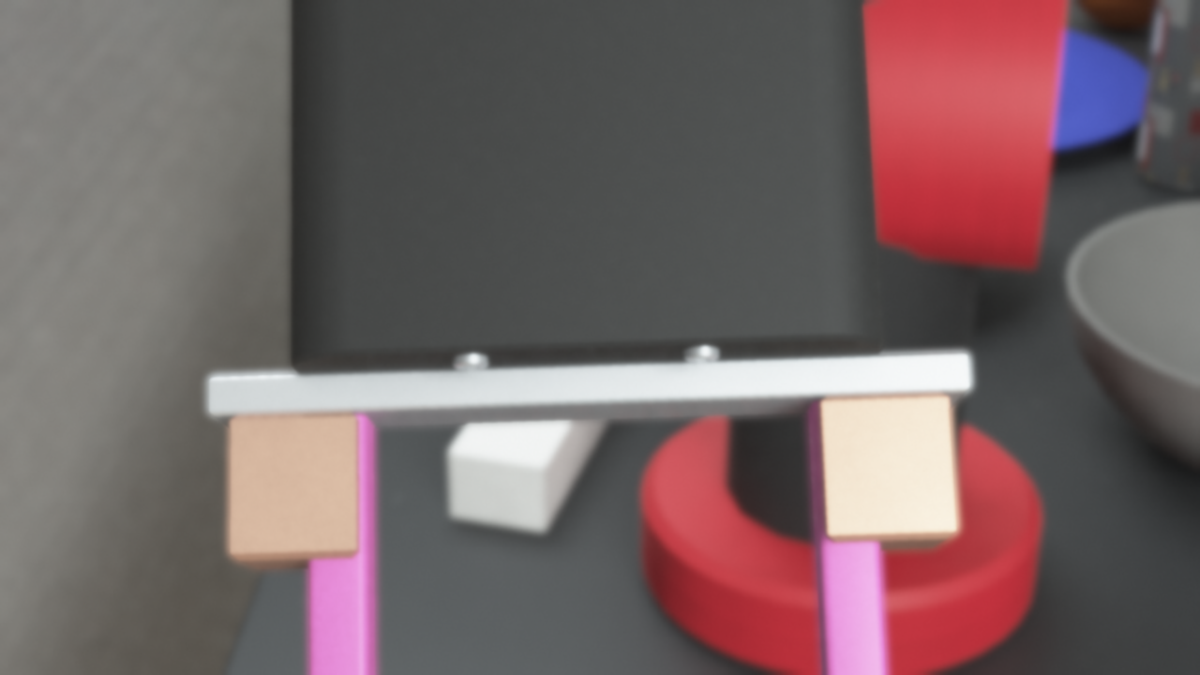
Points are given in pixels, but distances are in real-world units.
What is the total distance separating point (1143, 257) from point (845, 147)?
595mm

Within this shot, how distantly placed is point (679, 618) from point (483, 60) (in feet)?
1.389

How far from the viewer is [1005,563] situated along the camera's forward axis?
68.2 centimetres

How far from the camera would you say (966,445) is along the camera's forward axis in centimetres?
74.6

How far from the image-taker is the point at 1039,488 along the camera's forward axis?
78.6cm

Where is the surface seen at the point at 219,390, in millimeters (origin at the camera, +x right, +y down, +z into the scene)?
(-57, 8, 306)

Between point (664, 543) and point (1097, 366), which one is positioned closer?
point (664, 543)

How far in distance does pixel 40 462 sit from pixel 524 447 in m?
0.252

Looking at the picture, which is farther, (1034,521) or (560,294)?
(1034,521)

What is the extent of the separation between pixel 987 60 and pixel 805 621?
19.4cm

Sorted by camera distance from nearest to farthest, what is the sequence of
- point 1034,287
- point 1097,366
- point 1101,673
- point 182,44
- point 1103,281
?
point 1101,673
point 1097,366
point 1103,281
point 1034,287
point 182,44

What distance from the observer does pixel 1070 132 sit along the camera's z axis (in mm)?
1079

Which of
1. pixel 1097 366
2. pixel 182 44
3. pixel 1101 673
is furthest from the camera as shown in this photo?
pixel 182 44

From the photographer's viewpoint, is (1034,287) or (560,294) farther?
(1034,287)

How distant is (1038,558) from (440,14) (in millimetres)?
494

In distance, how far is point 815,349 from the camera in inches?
11.82

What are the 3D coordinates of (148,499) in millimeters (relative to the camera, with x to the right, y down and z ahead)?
(-235, 84, 1057)

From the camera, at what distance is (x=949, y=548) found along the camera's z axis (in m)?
0.686

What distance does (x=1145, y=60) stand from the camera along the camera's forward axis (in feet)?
3.980

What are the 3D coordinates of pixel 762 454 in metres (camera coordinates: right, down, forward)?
(0.055, 0.039, 0.685)

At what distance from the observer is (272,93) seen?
4.300 feet

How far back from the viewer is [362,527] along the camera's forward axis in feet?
1.001

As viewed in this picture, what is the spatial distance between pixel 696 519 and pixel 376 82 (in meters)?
0.418
